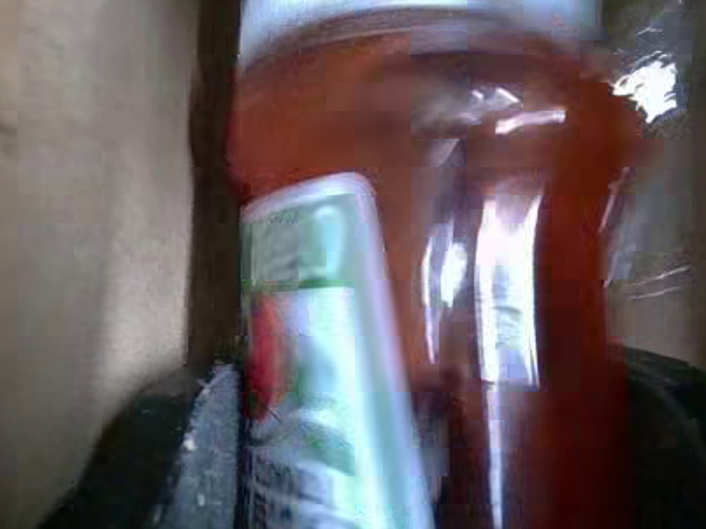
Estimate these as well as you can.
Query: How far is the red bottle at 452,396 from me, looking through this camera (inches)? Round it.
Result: 3
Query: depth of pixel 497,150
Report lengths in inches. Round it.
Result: 3
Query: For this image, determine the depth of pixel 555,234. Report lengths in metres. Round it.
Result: 0.08
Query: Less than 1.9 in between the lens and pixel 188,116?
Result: No.
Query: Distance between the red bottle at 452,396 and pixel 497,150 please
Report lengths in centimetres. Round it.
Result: 3
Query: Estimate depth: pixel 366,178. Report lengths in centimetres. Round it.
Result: 8
